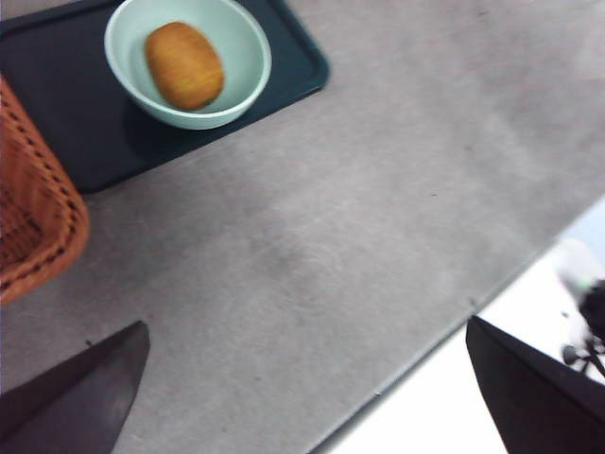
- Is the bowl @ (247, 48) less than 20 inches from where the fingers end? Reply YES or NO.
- YES
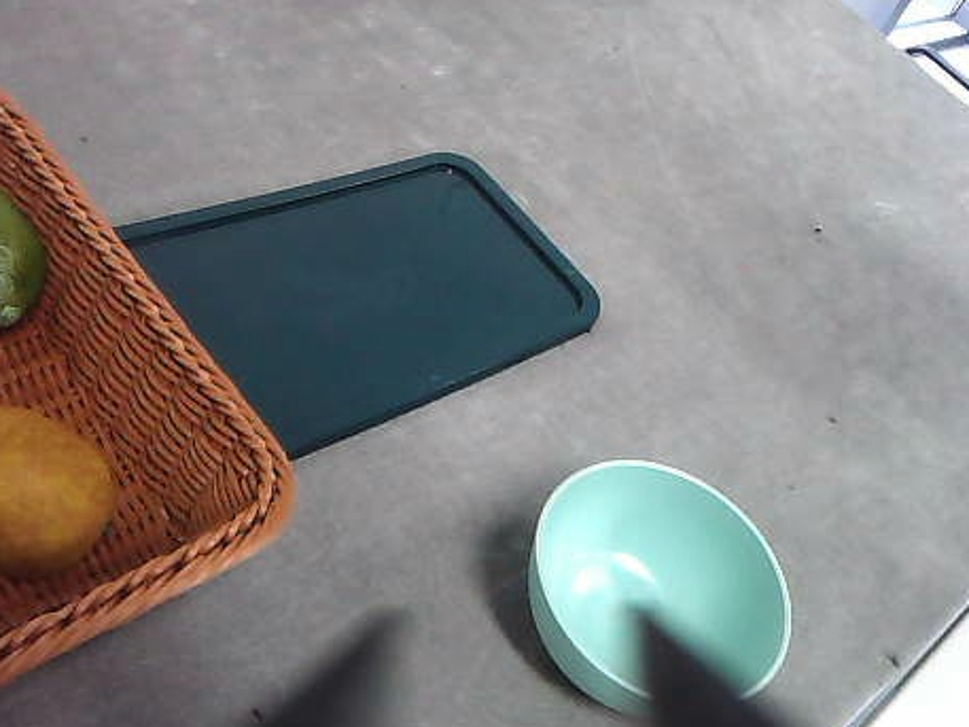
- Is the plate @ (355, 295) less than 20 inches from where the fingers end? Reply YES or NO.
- YES
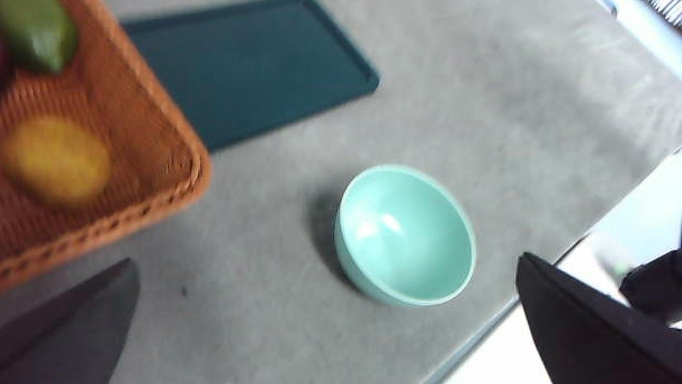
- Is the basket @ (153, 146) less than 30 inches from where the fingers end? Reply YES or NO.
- YES
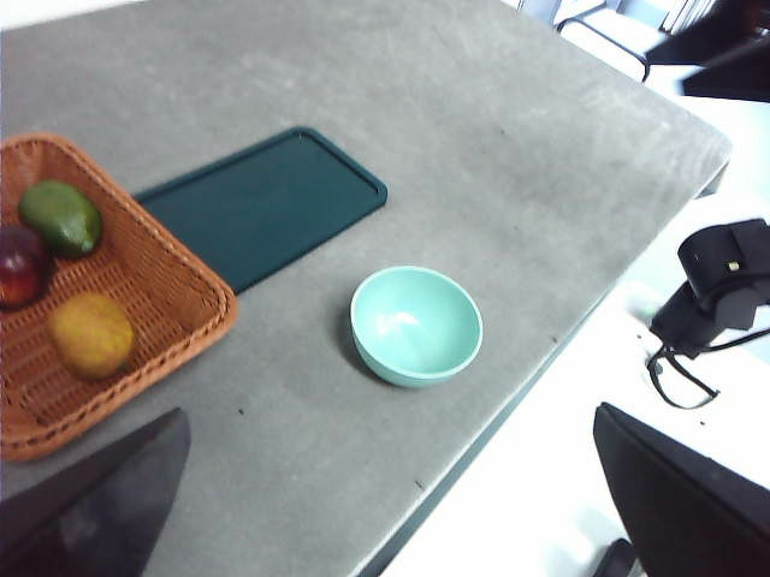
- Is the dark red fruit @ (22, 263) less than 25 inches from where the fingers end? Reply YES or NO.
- YES
